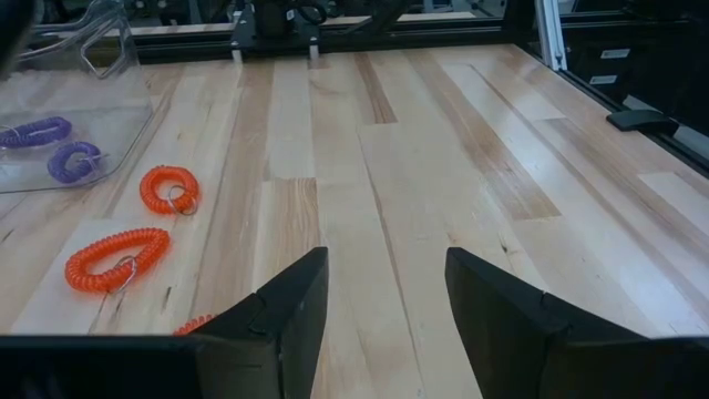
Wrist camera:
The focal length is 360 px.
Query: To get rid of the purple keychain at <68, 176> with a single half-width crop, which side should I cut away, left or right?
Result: Left.
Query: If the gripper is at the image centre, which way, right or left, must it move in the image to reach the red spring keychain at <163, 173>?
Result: Left.
